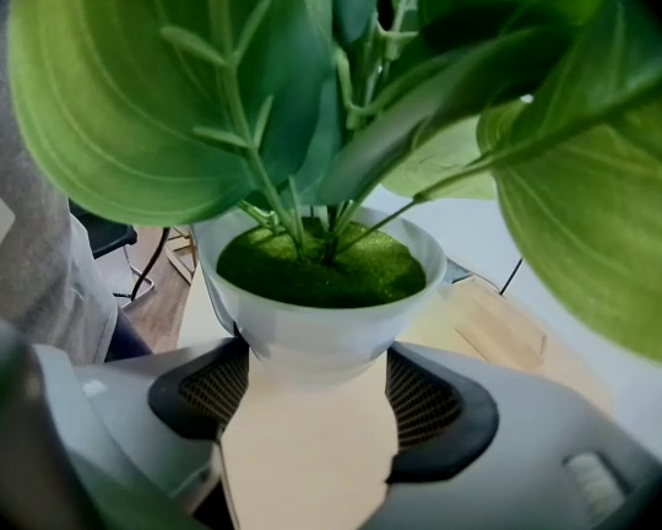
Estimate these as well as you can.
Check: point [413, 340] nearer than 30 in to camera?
Yes

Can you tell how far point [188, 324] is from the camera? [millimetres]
219 mm

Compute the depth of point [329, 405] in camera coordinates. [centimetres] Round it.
18 cm

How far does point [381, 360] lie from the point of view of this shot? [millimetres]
249 mm

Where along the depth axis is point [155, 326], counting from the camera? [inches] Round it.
32 in

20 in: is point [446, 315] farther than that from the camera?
No

